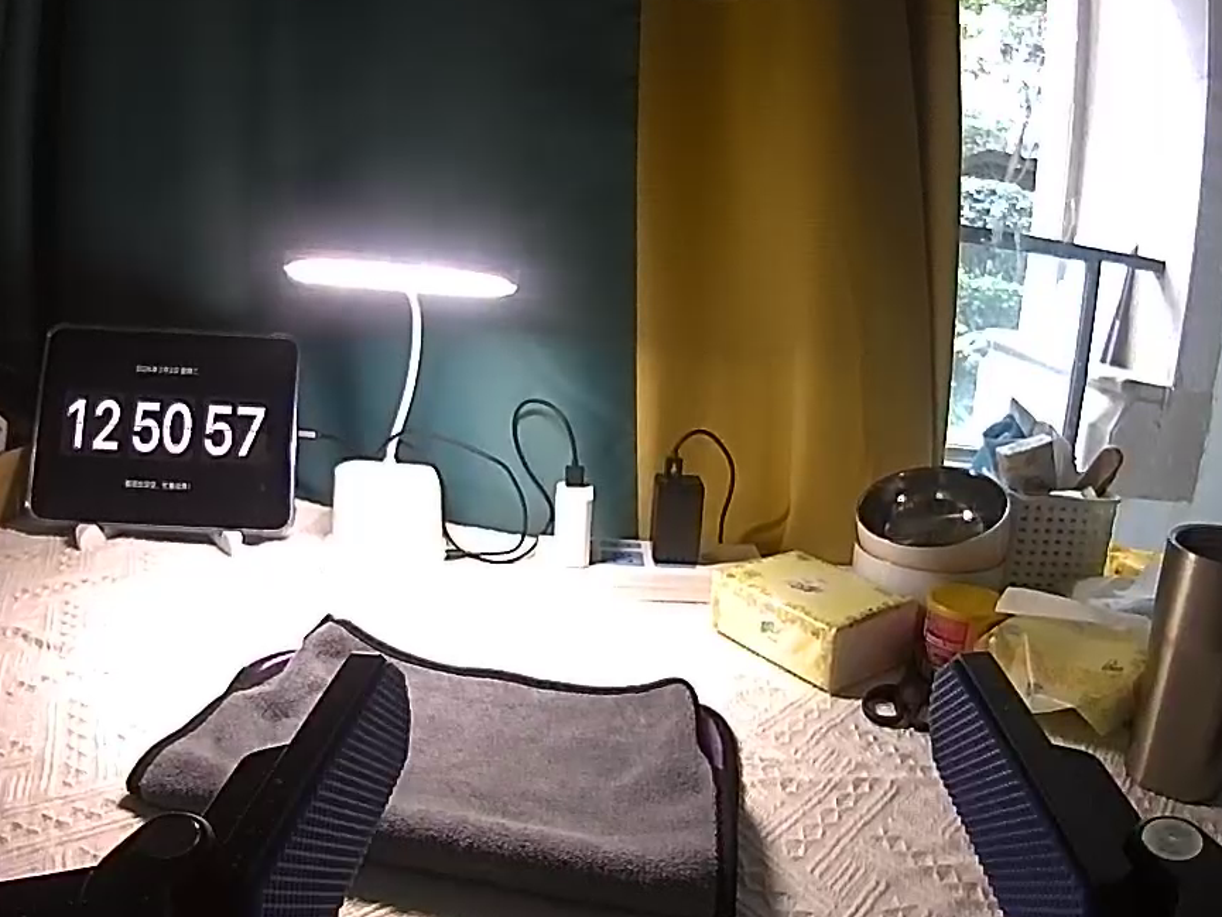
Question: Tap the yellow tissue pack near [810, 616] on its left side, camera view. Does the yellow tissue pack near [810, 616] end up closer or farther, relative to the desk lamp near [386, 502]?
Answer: Farther

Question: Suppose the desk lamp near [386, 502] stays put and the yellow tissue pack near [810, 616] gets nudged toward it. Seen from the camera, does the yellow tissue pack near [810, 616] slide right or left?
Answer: Left

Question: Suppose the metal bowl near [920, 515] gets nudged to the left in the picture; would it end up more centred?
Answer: Yes

